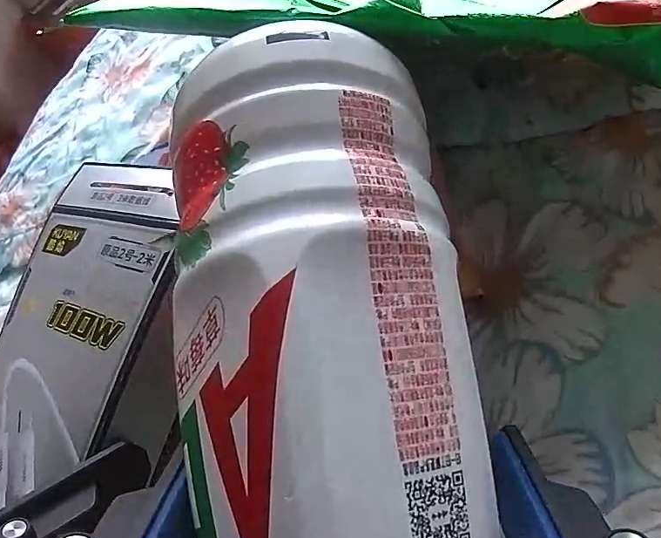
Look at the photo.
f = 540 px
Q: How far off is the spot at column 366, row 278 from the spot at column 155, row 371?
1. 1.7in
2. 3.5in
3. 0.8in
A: 2
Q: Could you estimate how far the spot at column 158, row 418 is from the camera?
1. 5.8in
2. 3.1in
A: 1
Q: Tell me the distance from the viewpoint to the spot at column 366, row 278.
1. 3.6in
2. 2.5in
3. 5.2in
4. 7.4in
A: 1
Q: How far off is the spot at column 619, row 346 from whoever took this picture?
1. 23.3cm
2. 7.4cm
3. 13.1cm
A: 3
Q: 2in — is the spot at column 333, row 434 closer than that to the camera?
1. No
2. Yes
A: 1
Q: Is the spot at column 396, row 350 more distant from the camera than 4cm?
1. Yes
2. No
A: 1
